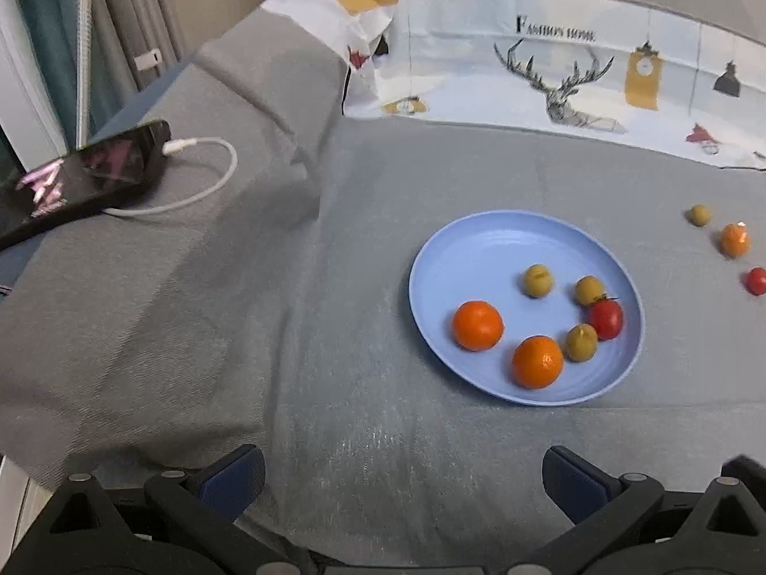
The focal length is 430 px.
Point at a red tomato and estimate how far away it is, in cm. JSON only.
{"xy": [605, 315], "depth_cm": 31.7}
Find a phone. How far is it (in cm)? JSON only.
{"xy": [110, 172], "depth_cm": 20.3}
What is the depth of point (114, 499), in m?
0.079
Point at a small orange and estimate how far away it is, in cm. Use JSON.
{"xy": [538, 357], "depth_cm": 28.7}
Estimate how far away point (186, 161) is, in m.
0.230
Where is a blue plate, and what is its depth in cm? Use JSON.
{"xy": [477, 258], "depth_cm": 36.9}
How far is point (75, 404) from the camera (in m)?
0.157
